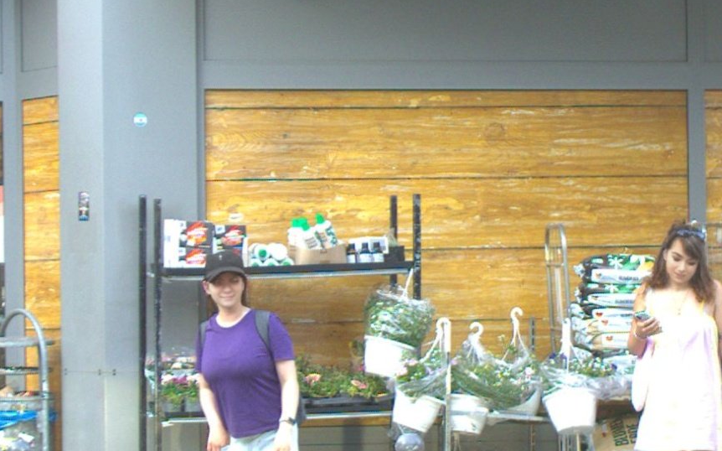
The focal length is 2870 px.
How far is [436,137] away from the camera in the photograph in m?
15.0

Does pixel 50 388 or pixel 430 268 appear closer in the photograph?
pixel 430 268

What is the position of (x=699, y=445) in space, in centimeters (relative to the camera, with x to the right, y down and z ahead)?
(159, 103, 1354)

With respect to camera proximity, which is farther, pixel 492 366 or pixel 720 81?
pixel 720 81

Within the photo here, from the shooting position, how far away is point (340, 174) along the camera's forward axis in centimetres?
1492

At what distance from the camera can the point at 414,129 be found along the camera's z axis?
14992mm

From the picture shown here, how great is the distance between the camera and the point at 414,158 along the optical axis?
1500 centimetres

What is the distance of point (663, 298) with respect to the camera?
13751mm

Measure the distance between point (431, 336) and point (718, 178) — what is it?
2.04 m

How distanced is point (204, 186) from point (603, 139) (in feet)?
7.03

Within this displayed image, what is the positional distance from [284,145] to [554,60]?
1512mm

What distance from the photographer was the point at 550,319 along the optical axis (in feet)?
49.5

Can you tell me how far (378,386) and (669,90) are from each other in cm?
235

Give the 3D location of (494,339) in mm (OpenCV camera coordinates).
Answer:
(694, 588, 14996)

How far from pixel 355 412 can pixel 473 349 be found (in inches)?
26.7

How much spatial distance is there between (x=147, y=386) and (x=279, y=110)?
1.58m

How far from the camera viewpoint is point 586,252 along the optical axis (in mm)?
14659

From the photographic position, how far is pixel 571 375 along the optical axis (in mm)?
14047

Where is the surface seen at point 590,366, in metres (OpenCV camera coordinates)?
(1.12, 0.69, 14.09)

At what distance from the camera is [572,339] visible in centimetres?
1514

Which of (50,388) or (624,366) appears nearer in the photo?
(624,366)
